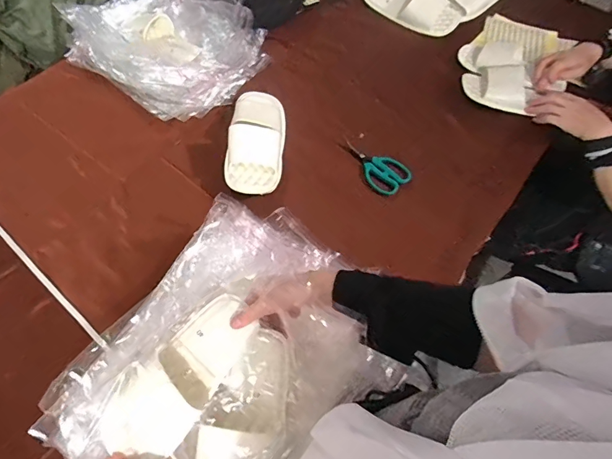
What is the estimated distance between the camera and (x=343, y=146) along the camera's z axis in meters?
0.844

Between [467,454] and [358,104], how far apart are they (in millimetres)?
772

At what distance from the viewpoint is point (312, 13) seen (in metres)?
1.058

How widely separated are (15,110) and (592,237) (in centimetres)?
136.7

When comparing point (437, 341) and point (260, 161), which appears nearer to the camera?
point (437, 341)

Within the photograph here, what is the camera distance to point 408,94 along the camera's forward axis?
0.928 metres

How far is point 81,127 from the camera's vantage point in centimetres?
78.8

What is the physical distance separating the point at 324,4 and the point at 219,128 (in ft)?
1.701

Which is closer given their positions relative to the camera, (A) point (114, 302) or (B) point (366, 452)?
(B) point (366, 452)

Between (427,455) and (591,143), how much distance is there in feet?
2.934

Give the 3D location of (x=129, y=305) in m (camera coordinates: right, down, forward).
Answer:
(-0.291, 0.125, 0.628)

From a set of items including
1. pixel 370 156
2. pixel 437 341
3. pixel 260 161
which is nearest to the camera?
pixel 437 341

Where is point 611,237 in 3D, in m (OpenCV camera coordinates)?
(0.733, 0.019, 1.023)

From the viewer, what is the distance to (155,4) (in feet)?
3.298

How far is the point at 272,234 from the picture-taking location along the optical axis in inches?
24.60

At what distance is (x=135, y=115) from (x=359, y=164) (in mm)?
484

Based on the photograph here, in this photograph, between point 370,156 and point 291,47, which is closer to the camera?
point 370,156

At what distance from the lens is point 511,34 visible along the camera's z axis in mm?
1068

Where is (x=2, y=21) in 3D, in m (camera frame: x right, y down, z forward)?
(-1.352, -0.925, 1.663)

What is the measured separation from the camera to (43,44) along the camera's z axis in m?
1.817

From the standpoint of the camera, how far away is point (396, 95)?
36.30 inches

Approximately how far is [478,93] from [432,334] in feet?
2.264

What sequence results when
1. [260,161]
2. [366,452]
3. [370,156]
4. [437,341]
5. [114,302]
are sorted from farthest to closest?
1. [370,156]
2. [260,161]
3. [114,302]
4. [437,341]
5. [366,452]
